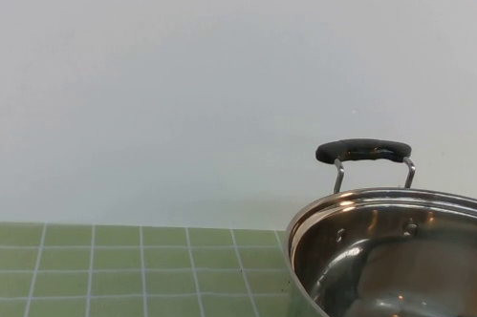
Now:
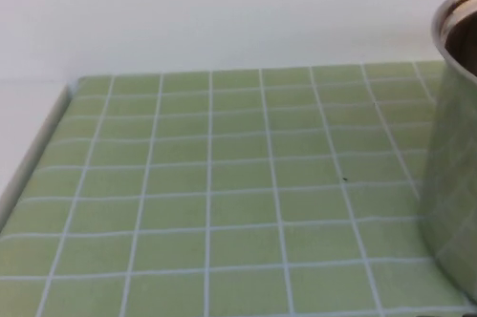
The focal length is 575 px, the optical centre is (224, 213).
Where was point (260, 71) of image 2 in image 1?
[141, 228]
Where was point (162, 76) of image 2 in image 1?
[45, 227]
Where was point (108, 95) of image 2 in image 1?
out of view
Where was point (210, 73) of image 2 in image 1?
[93, 227]
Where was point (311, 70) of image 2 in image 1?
[187, 231]
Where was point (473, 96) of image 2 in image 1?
[314, 316]
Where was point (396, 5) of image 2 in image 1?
[262, 184]
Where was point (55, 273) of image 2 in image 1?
out of view
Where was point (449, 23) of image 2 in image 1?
[299, 235]
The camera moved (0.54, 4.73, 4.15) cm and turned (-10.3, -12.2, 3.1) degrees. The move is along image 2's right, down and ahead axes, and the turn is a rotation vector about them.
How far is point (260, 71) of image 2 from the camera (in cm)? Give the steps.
In image 1: (141, 228)
Lens distortion: small
With the camera's turn undone = (141, 228) rotated by (10.3, 12.2, -3.1) degrees = (262, 125)
Shift in y = 125 - 71 = 54 px
Pixels from centre = 125 - 213 = -88 px
Depth = (focal length * move down - pixels from centre * move ahead) / shift = (575 * 4.73 - (-88) * 4.15) / 54 = (2719.75 - (-365.2)) / 54 = 3084.95 / 54 = 57.1 cm
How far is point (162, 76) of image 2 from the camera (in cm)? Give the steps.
In image 1: (45, 227)
Lens distortion: small
With the camera's turn undone = (45, 227) rotated by (10.3, 12.2, -3.1) degrees = (170, 130)
Shift in y = 130 - 76 = 54 px
Pixels from centre = 130 - 213 = -83 px
Depth = (focal length * move down - pixels from centre * move ahead) / shift = (575 * 4.73 - (-83) * 4.15) / 54 = (2719.75 - (-344.45)) / 54 = 3064.2 / 54 = 56.7 cm
